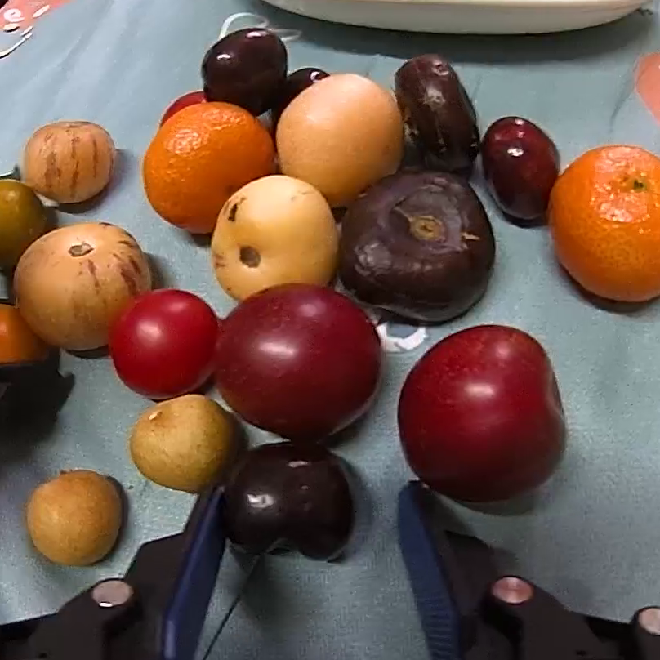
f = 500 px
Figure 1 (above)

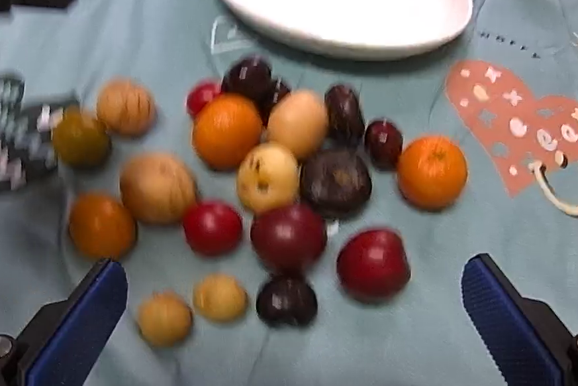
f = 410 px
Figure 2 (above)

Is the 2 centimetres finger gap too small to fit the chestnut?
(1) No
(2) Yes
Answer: 2
